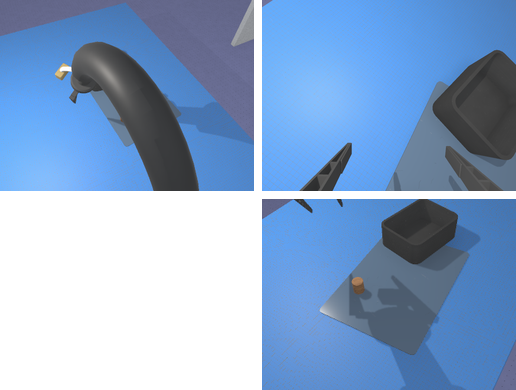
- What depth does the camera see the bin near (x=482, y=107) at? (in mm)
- 375 mm
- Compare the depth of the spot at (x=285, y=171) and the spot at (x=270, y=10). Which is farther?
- the spot at (x=270, y=10)
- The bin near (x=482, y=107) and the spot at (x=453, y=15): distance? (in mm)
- 304 mm
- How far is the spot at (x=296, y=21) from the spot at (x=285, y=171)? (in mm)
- 335 mm
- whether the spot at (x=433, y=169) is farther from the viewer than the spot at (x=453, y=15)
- no
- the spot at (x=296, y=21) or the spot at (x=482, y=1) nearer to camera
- the spot at (x=296, y=21)
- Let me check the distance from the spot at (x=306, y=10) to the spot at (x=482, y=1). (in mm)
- 579 mm
